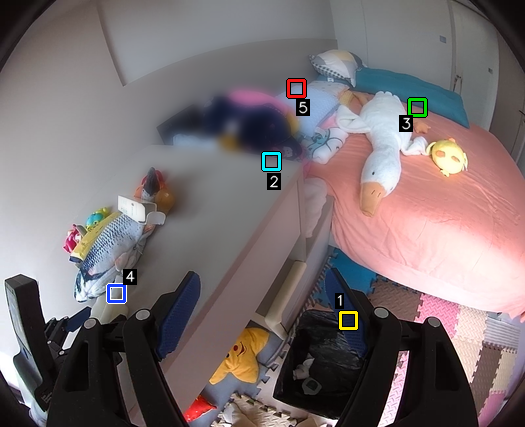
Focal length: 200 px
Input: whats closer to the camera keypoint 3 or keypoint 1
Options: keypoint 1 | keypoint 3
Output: keypoint 1
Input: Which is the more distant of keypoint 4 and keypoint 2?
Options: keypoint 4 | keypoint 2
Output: keypoint 2
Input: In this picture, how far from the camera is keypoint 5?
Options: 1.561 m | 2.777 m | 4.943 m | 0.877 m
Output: 0.877 m
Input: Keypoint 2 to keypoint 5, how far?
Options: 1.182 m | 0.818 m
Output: 0.818 m
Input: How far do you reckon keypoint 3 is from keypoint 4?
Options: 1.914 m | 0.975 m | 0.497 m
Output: 1.914 m
